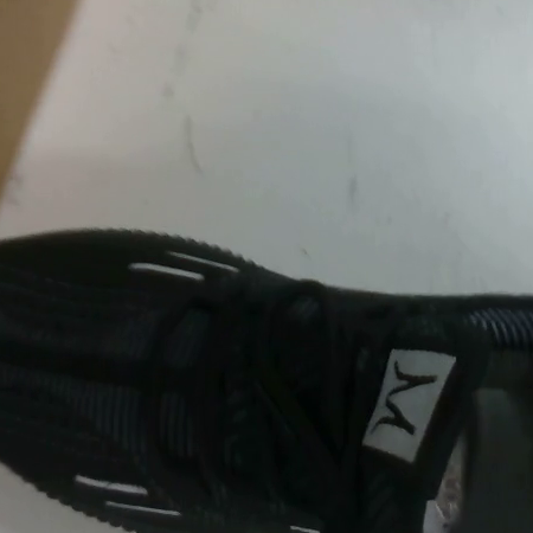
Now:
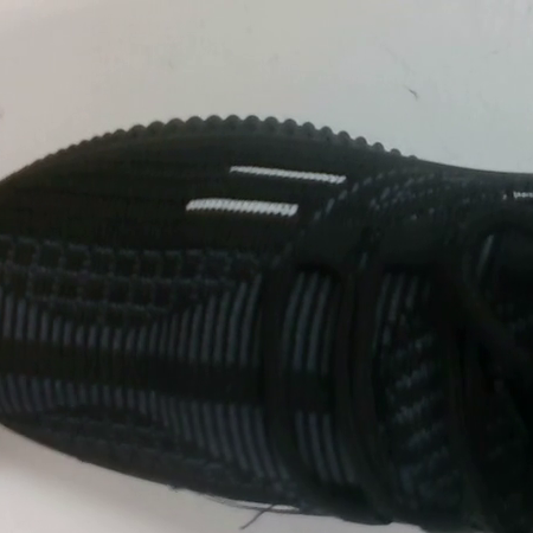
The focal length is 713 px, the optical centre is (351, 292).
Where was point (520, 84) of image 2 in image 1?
[376, 247]
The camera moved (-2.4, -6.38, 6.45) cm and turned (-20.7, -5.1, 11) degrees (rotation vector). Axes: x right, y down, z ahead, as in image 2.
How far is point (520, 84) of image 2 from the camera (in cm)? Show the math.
Match in image 1: (376, 247)
Lens distortion: small
Corrected for the turn = (376, 247) rotated by (20.7, 5.1, -11) degrees = (409, -41)
Disparity in y = -41 - 84 = -125 px
Pixels from centre = -41 - 292 = -333 px
Depth = (focal length * move down - pixels from centre * move ahead) / disparity = (713 * (-6.38) - (-333) * 6.45) / (-125) = (-4548.94 - (-2147.85)) / (-125) = -2401.09 / (-125) = 19.2 cm
